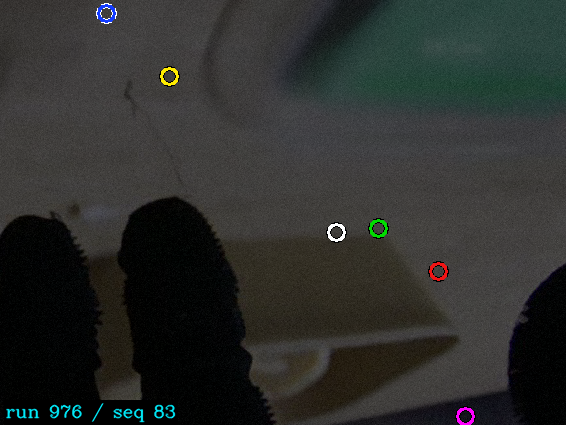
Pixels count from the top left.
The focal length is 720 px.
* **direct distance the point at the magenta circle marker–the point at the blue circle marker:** 25.9 inches.
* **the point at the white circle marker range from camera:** 11.3 inches.
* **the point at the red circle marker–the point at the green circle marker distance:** 3.6 inches.
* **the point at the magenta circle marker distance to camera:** 28.5 inches.
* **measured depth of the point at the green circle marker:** 11.7 inches.
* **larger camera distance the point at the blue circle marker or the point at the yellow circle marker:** The point at the yellow circle marker.
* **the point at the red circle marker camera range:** 14.9 inches.
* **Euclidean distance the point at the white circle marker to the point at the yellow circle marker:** 5.2 inches.
